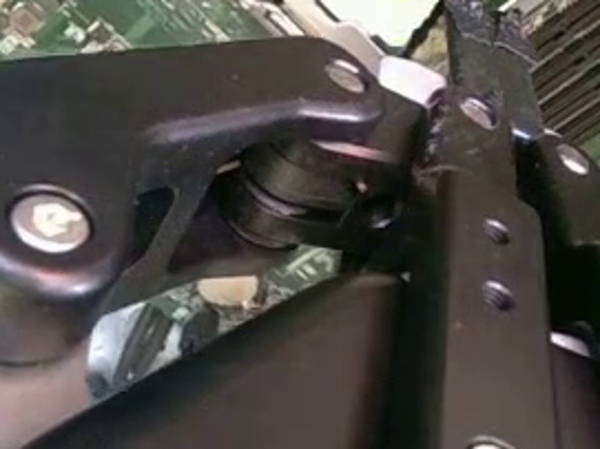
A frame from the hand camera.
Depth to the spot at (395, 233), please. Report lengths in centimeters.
10.1 centimetres
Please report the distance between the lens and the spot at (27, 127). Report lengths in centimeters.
8.0 centimetres
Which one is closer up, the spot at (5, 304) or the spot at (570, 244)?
The spot at (5, 304)
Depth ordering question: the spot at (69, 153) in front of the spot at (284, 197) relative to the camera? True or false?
True
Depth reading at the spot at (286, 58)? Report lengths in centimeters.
11.0 centimetres
